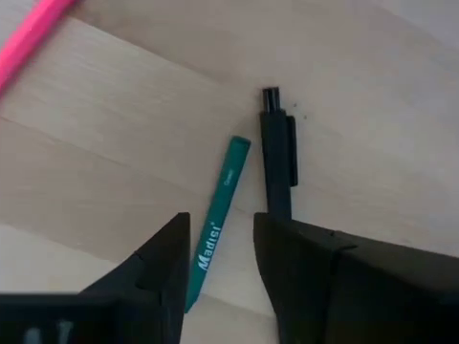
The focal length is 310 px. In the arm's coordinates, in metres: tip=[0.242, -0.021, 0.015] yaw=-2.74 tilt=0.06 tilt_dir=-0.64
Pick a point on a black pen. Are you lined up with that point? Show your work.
Black pen: pixel (279, 153)
Where the gripper would land: (224, 195)
Offset right in the image: about 0.023 m
Offset up in the image: about 0.019 m
Image right, in the arm's axes = (cos(yaw), sin(yaw)) = (cos(-2.74), sin(-2.74)) = (-0.920, -0.391)
Image up, in the arm's axes = (-sin(yaw), cos(yaw)) = (0.391, -0.920)
Move = offset right * image right + offset up * image up = 0.023 * (-0.920, -0.391) + 0.019 * (0.391, -0.920) = (-0.014, -0.026) m
New position = tip + move = (0.242, -0.021) + (-0.014, -0.026) = (0.228, -0.047) m
Distance to move = sqrt((-0.014)^2 + (-0.026)^2) = 0.030 m
Lined up (within 0.02 m)? 0.030 >= 0.02, so no
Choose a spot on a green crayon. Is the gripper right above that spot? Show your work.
Green crayon: pixel (213, 235)
Where the gripper would land: (224, 195)
Offset right in the image: about -0.004 m
Offset up in the image: about -0.019 m
Image right, in the arm's axes = (cos(yaw), sin(yaw)) = (cos(-2.74), sin(-2.74)) = (-0.920, -0.391)
Image up, in the arm's axes = (-sin(yaw), cos(yaw)) = (0.391, -0.920)
Move = offset right * image right + offset up * image up = -0.004 * (-0.920, -0.391) + (-0.019) * (0.391, -0.920) = (-0.004, 0.019) m
New position = tip + move = (0.242, -0.021) + (-0.004, 0.019) = (0.238, -0.002) m
Distance to move = sqrt((-0.004)^2 + 0.019^2) = 0.019 m
Lined up (within 0.02 m)? 0.019 < 0.02, so yes
